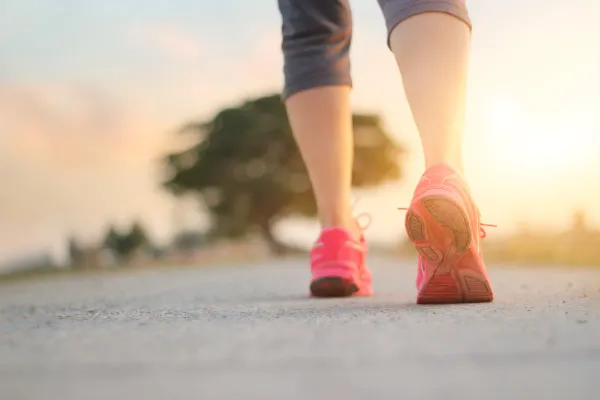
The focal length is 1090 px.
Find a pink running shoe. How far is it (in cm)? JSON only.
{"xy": [447, 240], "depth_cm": 133.8}
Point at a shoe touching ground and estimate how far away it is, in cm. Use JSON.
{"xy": [339, 265], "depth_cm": 163.4}
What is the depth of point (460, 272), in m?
1.345
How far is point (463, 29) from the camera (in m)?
1.406
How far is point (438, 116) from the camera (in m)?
1.377
